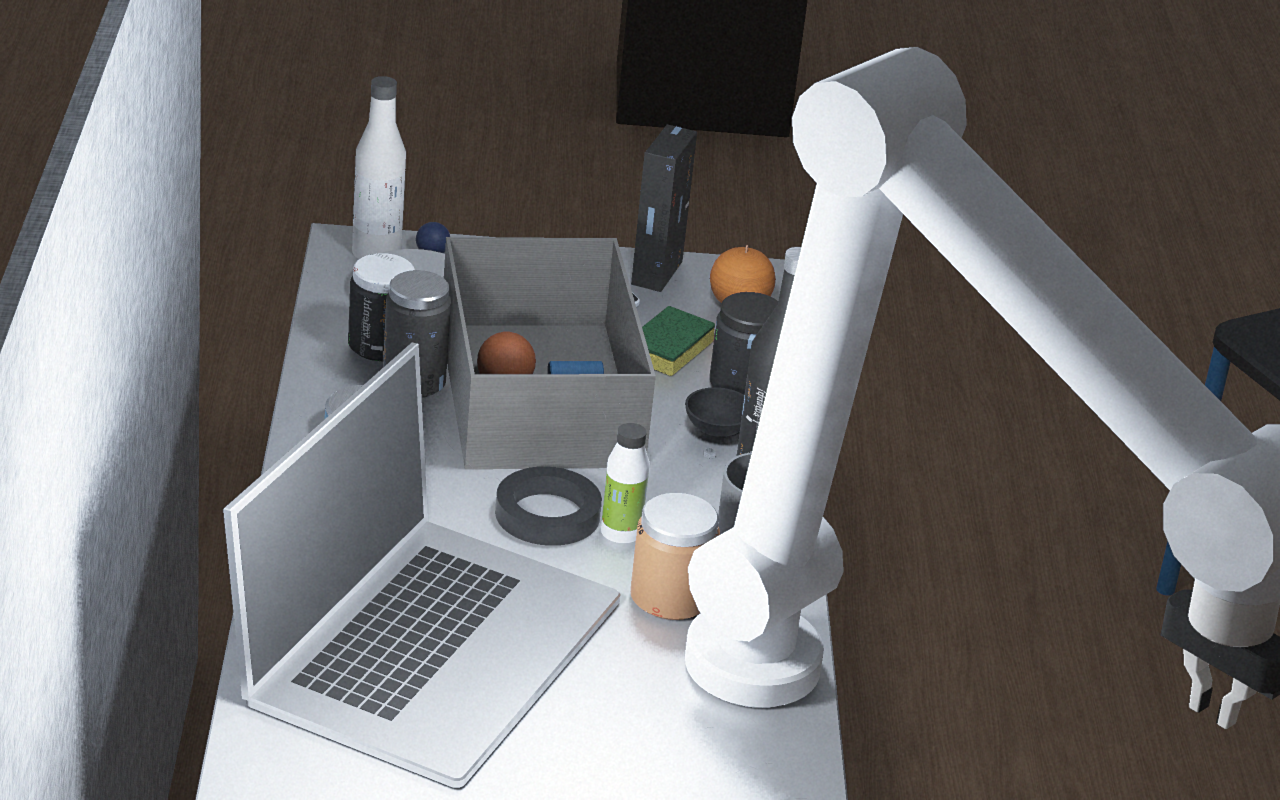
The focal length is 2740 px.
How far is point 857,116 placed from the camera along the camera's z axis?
2.309m

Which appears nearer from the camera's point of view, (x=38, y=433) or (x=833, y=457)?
(x=38, y=433)

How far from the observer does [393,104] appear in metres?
3.249

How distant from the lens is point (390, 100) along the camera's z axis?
3.242 metres

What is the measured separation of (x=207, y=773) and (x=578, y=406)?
64.2 centimetres

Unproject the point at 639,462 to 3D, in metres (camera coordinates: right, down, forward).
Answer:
(-0.001, 0.065, 2.848)

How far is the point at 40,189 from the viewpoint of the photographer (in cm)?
234.8

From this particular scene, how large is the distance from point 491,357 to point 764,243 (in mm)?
1904

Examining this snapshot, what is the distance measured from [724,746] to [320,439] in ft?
1.598

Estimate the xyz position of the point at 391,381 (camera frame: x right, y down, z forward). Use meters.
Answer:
(-0.248, -0.018, 2.734)

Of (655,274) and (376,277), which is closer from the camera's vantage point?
(376,277)

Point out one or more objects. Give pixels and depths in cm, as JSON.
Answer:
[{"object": "bottle", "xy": [379, 176], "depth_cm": 327.5}, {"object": "bowl", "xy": [715, 410], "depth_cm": 311.7}]

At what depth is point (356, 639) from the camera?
2695 millimetres

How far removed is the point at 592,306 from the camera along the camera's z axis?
324.3cm

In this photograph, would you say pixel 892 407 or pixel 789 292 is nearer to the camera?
pixel 789 292

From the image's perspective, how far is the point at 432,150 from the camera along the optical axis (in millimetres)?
5116

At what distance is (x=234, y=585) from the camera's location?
100.13 inches

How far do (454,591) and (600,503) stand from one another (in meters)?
0.216
